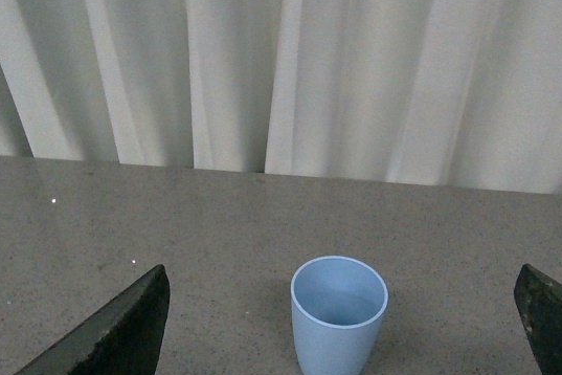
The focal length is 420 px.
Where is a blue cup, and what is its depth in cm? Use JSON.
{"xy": [338, 293], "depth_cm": 38.4}
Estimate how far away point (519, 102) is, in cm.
58.0
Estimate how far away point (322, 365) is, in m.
0.332
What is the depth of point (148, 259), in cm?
50.5
